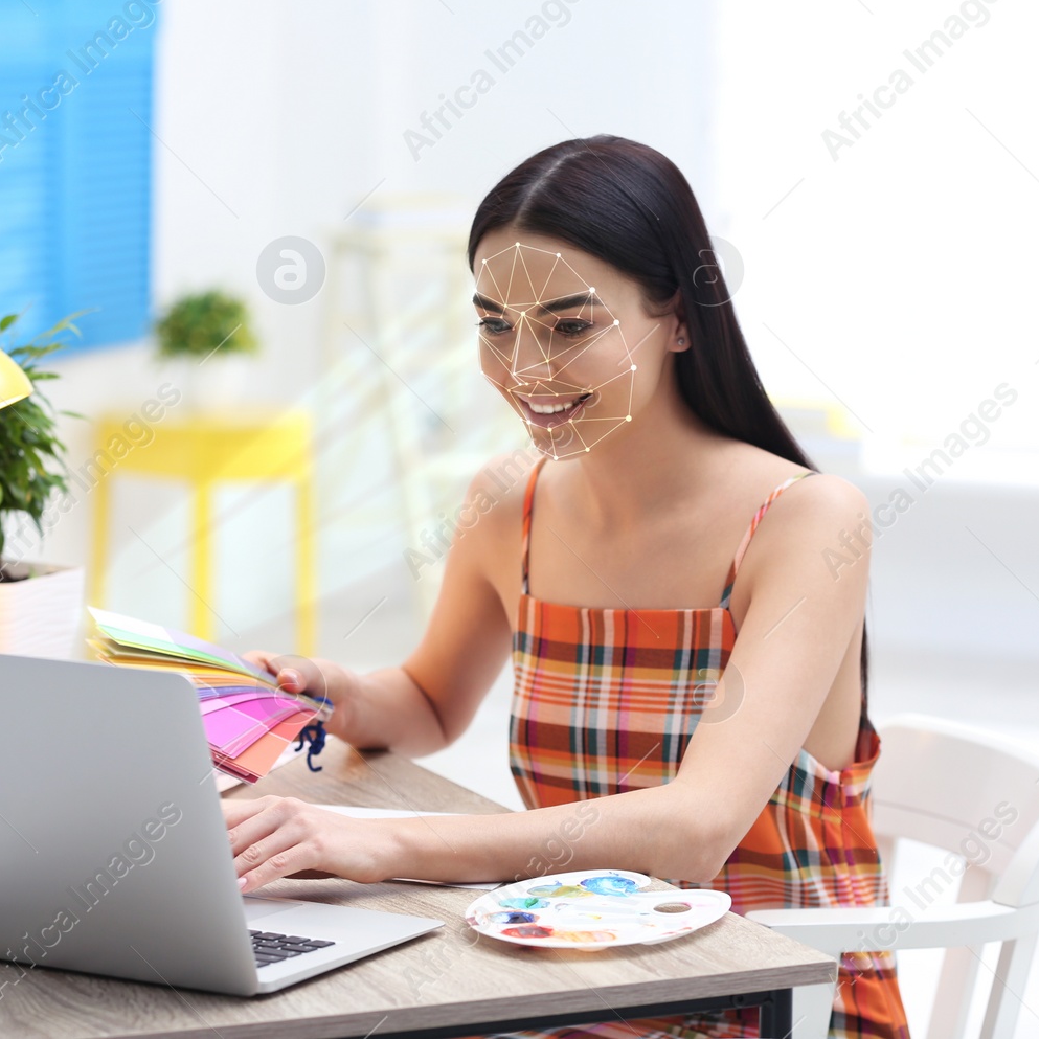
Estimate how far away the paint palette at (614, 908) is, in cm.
301.1
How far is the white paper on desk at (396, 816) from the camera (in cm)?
324.2
